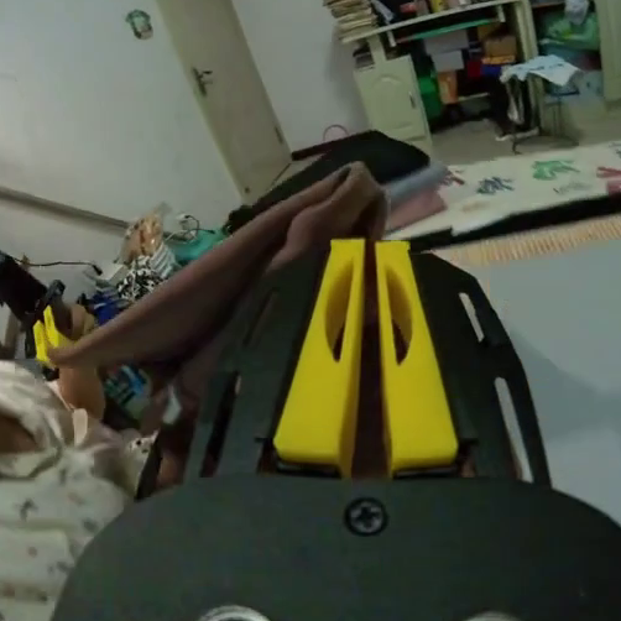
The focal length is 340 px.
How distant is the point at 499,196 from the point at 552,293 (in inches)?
16.83

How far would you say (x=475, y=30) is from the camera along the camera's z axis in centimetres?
229.4

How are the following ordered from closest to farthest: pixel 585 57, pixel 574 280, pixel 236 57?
pixel 574 280
pixel 585 57
pixel 236 57

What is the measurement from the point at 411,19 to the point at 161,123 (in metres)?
2.33

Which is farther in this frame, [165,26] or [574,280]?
[165,26]

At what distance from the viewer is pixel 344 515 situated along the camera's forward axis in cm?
5.2

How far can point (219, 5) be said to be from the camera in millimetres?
2775

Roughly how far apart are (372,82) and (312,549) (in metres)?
3.42

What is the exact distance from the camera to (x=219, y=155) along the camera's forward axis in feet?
10.04

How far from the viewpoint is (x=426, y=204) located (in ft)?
2.83

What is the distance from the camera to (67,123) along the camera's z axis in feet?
5.55

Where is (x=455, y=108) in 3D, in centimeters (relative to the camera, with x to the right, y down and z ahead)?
(150.4, -211.0, 299.9)

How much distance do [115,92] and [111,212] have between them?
886 mm

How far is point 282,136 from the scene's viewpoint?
4077 mm

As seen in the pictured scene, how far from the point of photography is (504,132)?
250.6 cm

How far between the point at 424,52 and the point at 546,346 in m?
3.33

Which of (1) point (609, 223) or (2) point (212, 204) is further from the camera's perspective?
(2) point (212, 204)

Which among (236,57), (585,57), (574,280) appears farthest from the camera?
(236,57)

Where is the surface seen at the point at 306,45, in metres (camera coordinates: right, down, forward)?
(-0.149, -2.902, 3.115)

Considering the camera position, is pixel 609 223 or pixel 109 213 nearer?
pixel 609 223

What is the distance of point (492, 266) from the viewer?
630 millimetres

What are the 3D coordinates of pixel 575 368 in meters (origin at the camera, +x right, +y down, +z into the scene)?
(0.379, 0.101, 0.410)

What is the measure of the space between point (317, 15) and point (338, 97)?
3.215ft
